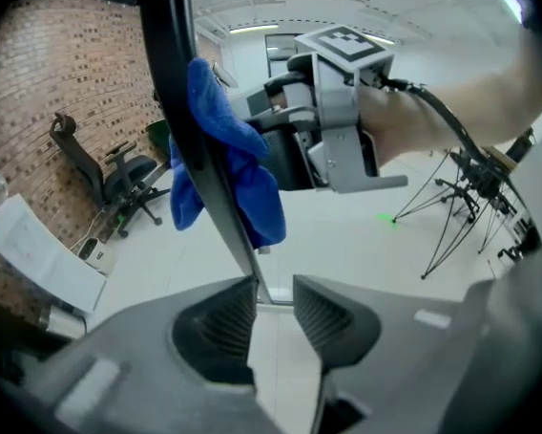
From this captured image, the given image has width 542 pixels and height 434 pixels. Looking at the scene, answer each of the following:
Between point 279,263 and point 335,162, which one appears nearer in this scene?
point 335,162

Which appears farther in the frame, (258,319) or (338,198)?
(338,198)

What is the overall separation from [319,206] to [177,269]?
1043 mm

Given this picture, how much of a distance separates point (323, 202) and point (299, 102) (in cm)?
104.6

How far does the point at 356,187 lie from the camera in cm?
11.7

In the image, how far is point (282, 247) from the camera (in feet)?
2.749

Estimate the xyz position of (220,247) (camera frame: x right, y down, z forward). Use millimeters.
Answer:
(-310, 190, 866)

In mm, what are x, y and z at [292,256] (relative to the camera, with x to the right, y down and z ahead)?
(119, 222, 791)

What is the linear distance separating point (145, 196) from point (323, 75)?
1.558 m

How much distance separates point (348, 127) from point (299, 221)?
2.890ft

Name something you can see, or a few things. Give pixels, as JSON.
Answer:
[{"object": "tripods", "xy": [472, 202]}]

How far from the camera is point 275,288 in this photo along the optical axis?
680mm

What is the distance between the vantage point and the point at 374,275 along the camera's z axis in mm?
674

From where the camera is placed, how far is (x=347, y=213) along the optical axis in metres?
0.990

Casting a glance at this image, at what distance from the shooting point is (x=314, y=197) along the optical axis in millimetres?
1124

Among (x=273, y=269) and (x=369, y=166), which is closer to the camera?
(x=369, y=166)

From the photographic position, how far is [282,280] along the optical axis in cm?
70.2

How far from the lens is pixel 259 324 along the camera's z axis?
22.26 inches
